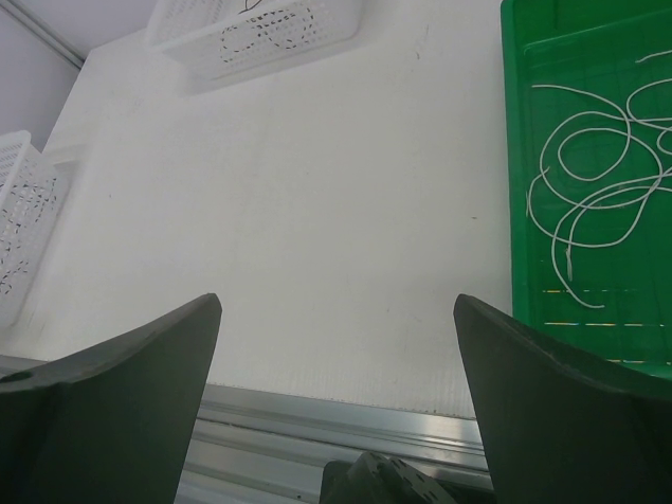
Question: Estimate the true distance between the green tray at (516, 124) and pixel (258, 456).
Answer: ~0.39 meters

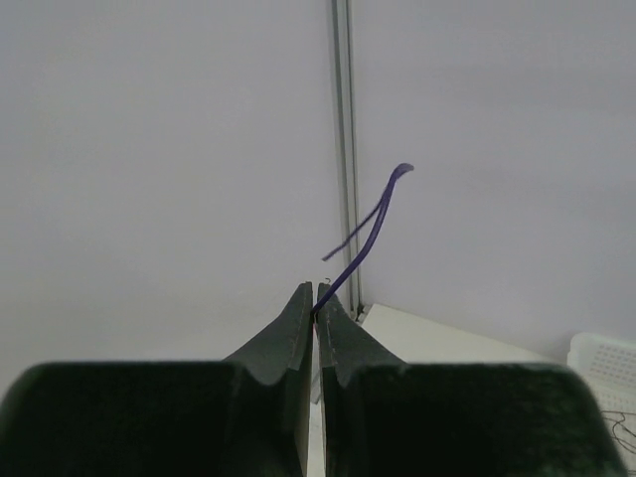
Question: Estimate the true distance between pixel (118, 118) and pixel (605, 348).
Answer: ~0.86 meters

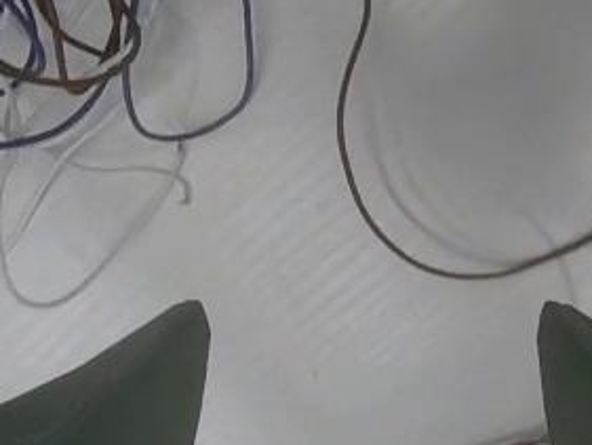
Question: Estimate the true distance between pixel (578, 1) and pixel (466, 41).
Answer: ~0.03 meters

